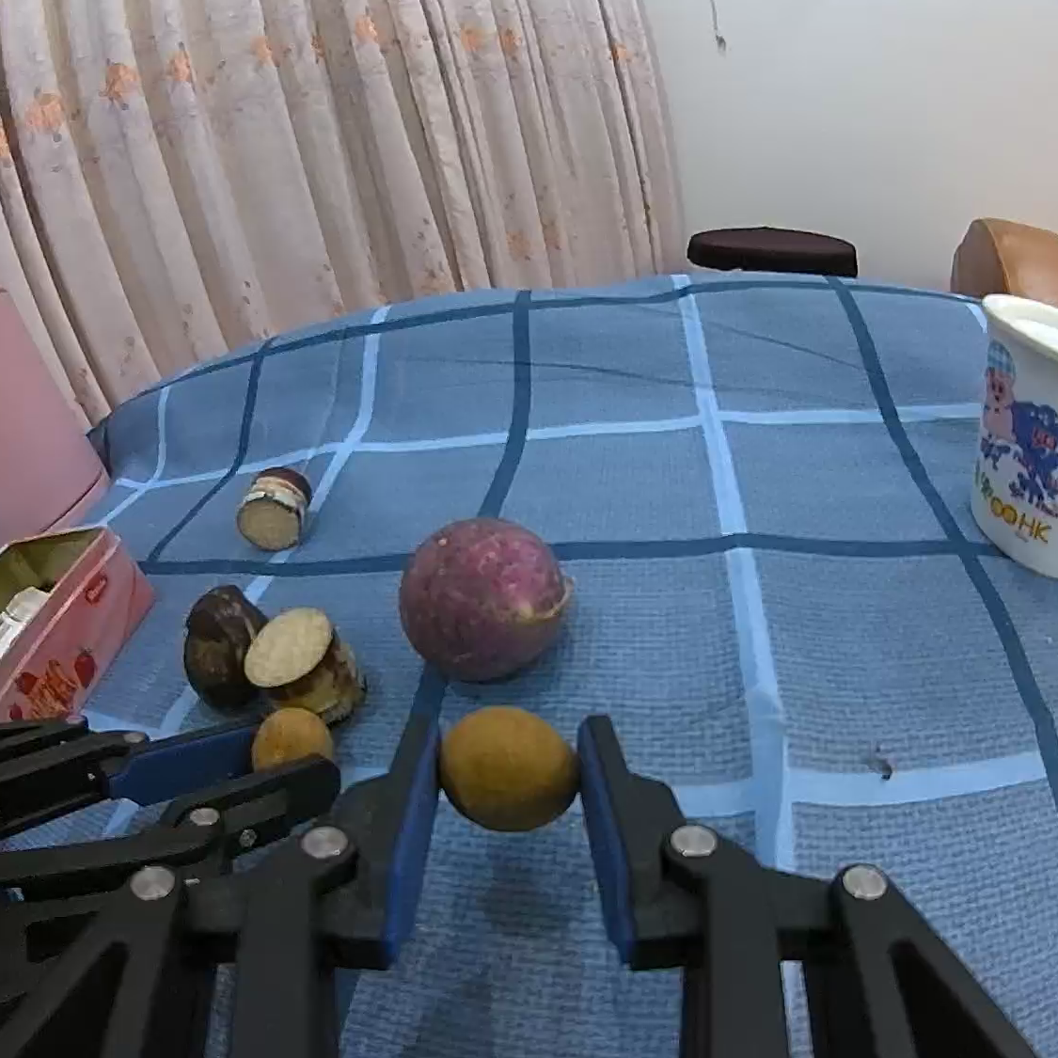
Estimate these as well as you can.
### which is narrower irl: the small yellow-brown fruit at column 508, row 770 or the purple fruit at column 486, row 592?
small yellow-brown fruit

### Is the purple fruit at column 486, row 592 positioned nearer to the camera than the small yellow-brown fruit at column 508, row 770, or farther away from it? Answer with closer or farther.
farther

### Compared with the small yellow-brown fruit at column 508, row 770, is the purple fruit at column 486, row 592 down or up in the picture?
up

